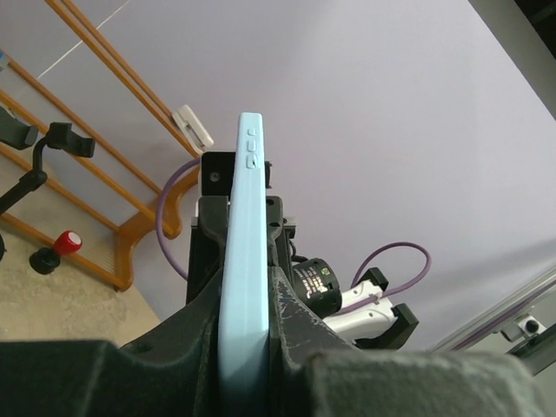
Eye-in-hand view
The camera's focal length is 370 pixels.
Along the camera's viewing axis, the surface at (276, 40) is 0.804 meters out.
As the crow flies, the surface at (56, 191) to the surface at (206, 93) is 0.368 meters.
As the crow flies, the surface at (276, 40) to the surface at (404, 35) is 0.269 meters.
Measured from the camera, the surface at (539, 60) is 2.041 meters away.
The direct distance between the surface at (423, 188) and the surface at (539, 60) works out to 1.830 meters.
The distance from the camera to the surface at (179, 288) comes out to 0.856 meters.
